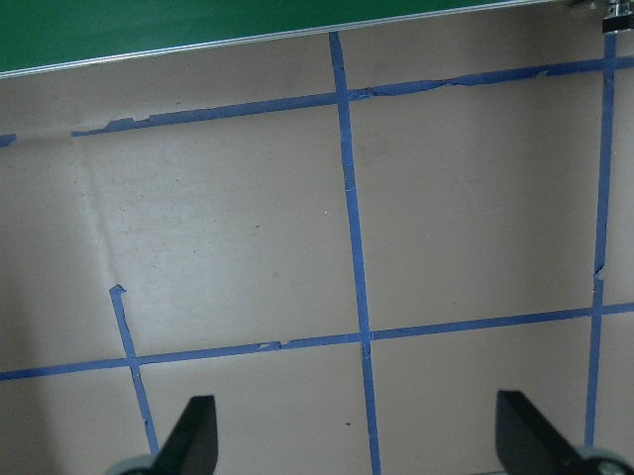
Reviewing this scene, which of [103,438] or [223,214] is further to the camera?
[103,438]

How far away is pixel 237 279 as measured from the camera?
463 mm

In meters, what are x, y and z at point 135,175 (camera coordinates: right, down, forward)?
(-0.176, -0.058, 0.433)

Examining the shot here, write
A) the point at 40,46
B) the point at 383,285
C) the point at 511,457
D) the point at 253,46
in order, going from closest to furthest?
the point at 511,457, the point at 40,46, the point at 253,46, the point at 383,285

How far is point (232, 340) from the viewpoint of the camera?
482 millimetres

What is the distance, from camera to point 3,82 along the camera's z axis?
409 millimetres

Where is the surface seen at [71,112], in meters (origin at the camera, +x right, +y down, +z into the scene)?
(-0.227, -0.114, 0.417)

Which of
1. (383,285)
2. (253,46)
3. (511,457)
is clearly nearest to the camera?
(511,457)

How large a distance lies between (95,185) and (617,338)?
554 millimetres

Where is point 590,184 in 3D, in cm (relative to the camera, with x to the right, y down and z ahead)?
(25.8, -5.0, 43.8)

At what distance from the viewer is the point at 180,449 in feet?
0.374

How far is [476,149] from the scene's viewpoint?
0.428m

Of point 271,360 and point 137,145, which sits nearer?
point 137,145

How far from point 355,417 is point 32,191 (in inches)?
15.91

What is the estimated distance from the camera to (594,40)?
40.2 cm

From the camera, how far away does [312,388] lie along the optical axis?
19.62 inches

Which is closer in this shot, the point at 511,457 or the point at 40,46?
the point at 511,457

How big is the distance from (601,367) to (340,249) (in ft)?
1.031

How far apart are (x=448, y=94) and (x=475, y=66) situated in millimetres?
33

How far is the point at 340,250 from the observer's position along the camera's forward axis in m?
0.455

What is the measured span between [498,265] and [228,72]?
12.56 inches

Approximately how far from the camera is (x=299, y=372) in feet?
1.617
